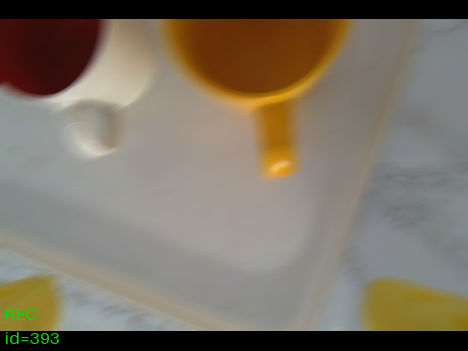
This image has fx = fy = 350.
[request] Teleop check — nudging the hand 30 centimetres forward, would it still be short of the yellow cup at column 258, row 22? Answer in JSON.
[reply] {"answer": false}
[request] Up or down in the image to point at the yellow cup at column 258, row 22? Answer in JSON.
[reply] {"answer": "up"}
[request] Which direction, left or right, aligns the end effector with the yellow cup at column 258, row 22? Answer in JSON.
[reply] {"answer": "right"}
